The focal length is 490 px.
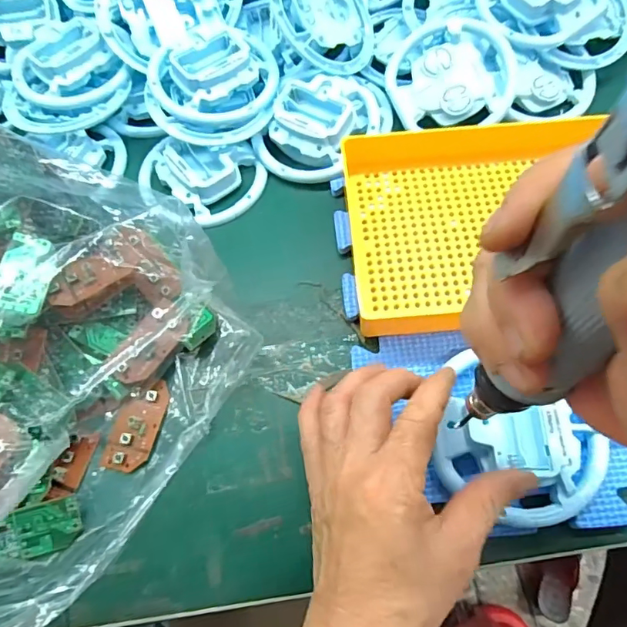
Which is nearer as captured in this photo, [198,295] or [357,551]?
[357,551]

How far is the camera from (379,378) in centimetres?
26.1

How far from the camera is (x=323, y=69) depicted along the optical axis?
411 millimetres

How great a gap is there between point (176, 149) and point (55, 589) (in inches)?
12.58

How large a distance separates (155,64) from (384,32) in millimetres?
212

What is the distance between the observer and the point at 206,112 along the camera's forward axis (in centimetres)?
39.5

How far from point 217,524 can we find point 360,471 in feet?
0.369

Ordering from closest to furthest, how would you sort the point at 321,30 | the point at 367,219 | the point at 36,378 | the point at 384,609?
1. the point at 384,609
2. the point at 36,378
3. the point at 367,219
4. the point at 321,30

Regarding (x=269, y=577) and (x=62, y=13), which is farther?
(x=62, y=13)

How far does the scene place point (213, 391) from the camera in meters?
0.323

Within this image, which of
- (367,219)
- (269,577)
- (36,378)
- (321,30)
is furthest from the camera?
(321,30)

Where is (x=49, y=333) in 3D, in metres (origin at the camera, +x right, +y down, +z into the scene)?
(-0.174, 0.013, 0.323)

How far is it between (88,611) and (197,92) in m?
0.364

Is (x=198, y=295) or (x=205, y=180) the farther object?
(x=205, y=180)

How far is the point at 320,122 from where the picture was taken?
0.391 m

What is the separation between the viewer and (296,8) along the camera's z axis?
0.403 m

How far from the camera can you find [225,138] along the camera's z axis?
39.3 cm

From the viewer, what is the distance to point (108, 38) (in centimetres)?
41.2

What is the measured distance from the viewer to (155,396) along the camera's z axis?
32.6 cm

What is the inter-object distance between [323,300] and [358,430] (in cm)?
13.0

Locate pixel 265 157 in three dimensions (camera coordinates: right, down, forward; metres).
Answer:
(-0.040, -0.129, 0.404)

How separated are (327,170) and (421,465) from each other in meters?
0.252

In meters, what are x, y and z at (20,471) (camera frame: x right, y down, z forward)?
(-0.158, 0.086, 0.265)
